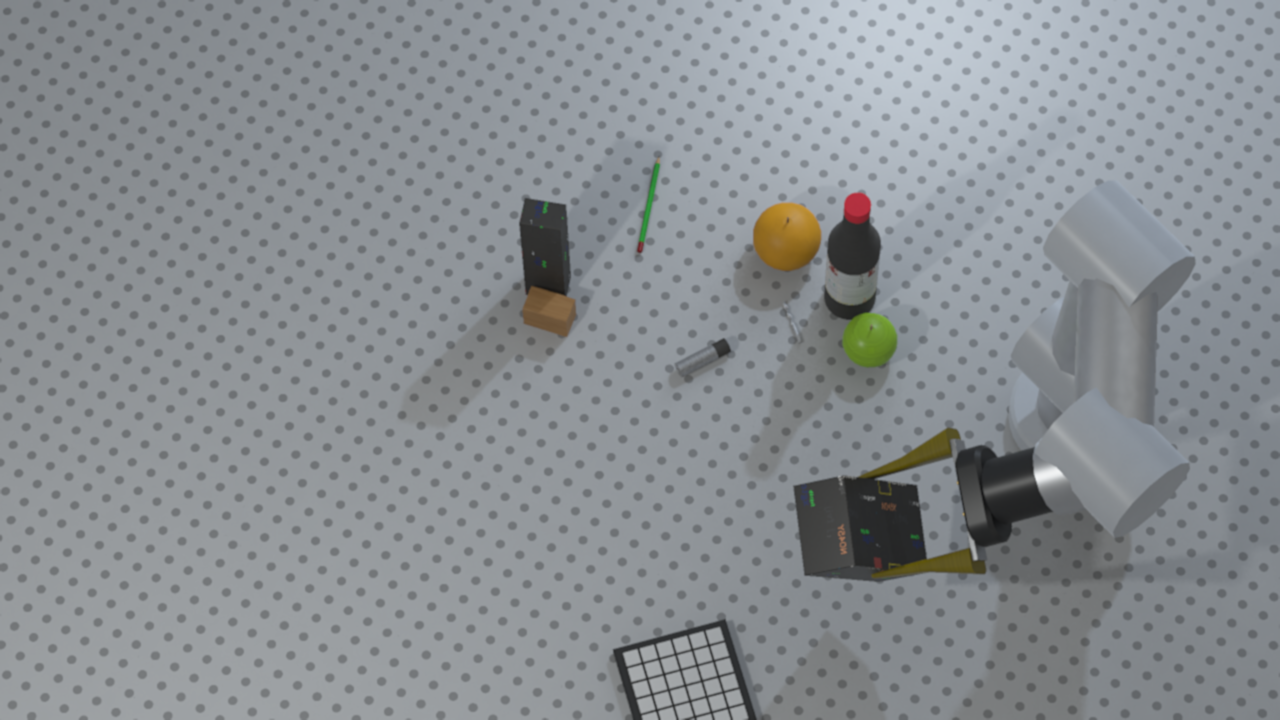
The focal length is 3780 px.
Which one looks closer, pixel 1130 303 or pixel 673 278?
pixel 1130 303

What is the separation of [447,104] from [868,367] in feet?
1.988

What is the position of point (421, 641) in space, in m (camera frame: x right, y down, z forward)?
(-0.243, 0.313, 4.201)

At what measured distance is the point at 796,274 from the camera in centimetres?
438.9

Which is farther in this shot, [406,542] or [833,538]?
[406,542]

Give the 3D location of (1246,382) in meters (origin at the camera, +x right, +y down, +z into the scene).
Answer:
(0.693, 0.026, 4.322)

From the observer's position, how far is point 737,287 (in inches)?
172.53

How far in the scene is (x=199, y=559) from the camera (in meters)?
4.246

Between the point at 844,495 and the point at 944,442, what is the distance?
121mm

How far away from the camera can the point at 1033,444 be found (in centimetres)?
425.5

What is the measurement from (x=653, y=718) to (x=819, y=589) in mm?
244

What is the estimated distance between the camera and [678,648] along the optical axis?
4175 millimetres

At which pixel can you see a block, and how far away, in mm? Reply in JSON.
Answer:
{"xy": [549, 311], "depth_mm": 4326}

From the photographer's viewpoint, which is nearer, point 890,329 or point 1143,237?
point 1143,237

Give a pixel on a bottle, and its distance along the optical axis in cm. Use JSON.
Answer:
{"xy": [852, 261], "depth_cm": 423.3}

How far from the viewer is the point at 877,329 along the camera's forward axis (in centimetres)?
429.3

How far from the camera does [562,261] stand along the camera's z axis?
428.3cm

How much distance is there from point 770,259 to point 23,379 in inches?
34.22

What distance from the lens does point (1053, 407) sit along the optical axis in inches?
165.64
